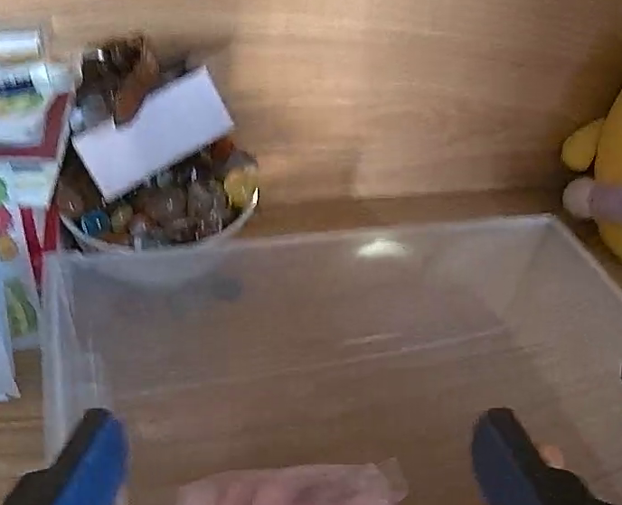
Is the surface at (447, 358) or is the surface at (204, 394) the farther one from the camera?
the surface at (447, 358)
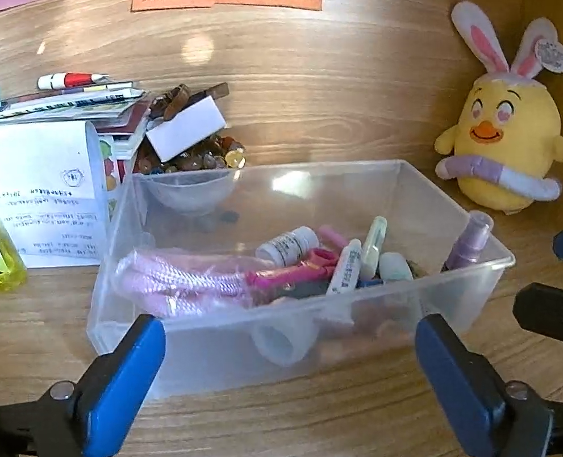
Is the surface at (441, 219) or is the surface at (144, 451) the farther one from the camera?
the surface at (441, 219)
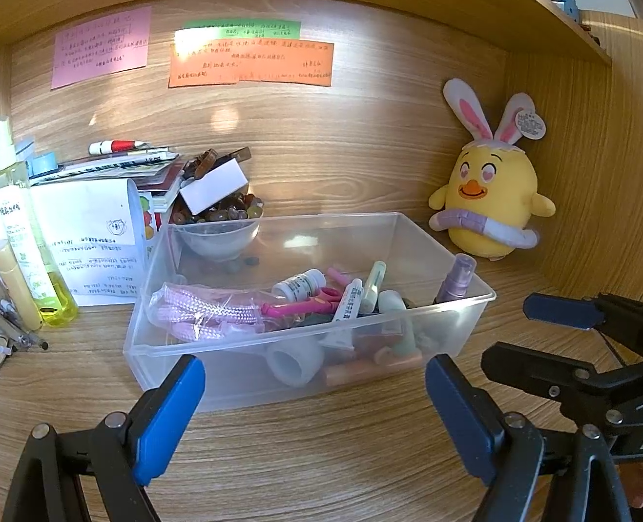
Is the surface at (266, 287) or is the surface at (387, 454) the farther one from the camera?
the surface at (266, 287)
